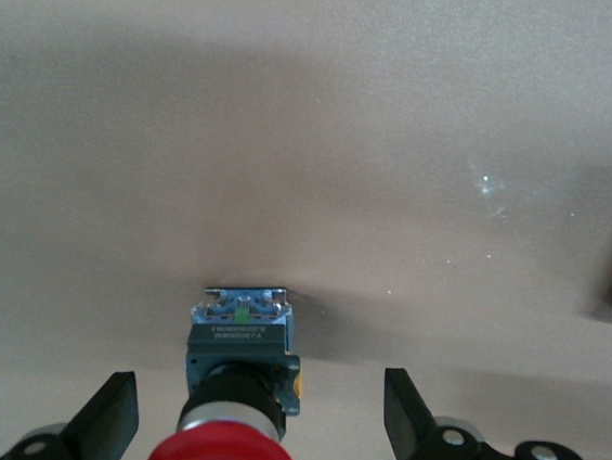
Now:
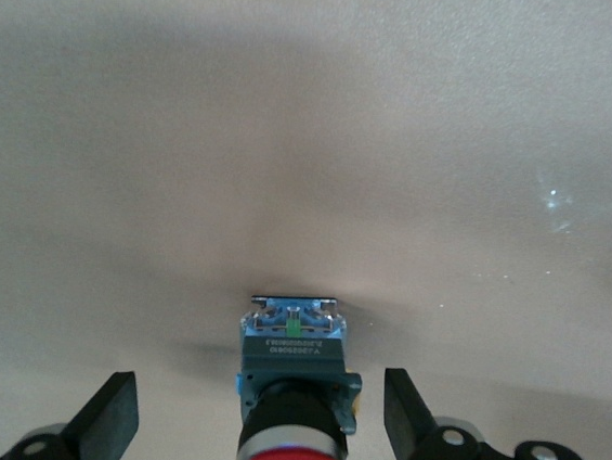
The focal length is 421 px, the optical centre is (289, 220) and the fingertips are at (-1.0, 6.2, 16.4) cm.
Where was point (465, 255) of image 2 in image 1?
[407, 242]
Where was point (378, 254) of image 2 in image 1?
[324, 243]
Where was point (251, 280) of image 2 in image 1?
[206, 273]
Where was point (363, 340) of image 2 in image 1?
[315, 327]
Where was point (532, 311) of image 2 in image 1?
[477, 295]
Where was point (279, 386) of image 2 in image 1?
[221, 368]
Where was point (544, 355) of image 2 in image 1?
[493, 338]
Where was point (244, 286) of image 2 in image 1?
[199, 279]
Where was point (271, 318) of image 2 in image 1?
[222, 307]
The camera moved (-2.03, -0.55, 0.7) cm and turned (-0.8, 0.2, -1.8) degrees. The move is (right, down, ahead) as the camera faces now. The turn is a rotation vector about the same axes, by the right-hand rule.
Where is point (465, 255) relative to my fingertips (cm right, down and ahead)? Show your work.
In image 1: (407, 242)
Lens distortion: small
Corrected for the turn = (407, 242) rotated by (0.8, -0.2, 1.8) degrees = (405, 240)
Parallax in x = 405 - 465 = -60 px
Pixels from centre = 405 - 289 = 116 px
Depth = (focal length * move right - pixels from centre * move ahead) / parallax = (421 * (-2.03) - 116 * 0.7) / (-60) = (-854.63 - 81.2) / (-60) = -935.83 / (-60) = 15.6 cm
Right of the camera = (x - centre x) * depth / focal length = (465 - 289) * 15.6 / 421 = 6.5 cm
Down from the camera = (y - centre y) * depth / focal length = (255 - 220) * 15.6 / 421 = 1.3 cm
Offset = (right, down, depth) - fingertips = (6.5, 1.3, 15.6) - (-1.0, 6.2, 16.4) = (7.5, -4.9, -0.8) cm
Between the fingers? no
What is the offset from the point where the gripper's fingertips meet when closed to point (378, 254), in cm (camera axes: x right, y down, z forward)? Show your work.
In image 1: (324, 243)
Lens distortion: small
Corrected for the turn = (324, 243) rotated by (0.8, -0.2, 1.8) degrees = (322, 238)
Parallax in x = 322 - 378 = -56 px
Pixels from centre = 322 - 289 = 33 px
Depth = (focal length * move right - pixels from centre * move ahead) / parallax = (421 * (-2.03) - 33 * 0.7) / (-56) = (-854.63 - 23.1) / (-56) = -877.73 / (-56) = 15.7 cm
Right of the camera = (x - centre x) * depth / focal length = (378 - 289) * 15.7 / 421 = 3.3 cm
Down from the camera = (y - centre y) * depth / focal length = (254 - 220) * 15.7 / 421 = 1.3 cm
Offset = (right, down, depth) - fingertips = (3.3, 1.3, 15.7) - (-1.0, 6.2, 16.4) = (4.3, -4.9, -0.7) cm
Between the fingers? no
